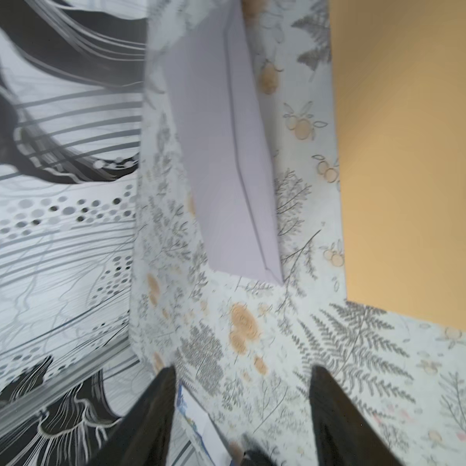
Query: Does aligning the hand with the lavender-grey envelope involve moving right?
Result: nope
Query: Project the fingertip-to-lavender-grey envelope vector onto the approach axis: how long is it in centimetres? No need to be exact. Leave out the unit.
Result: 19
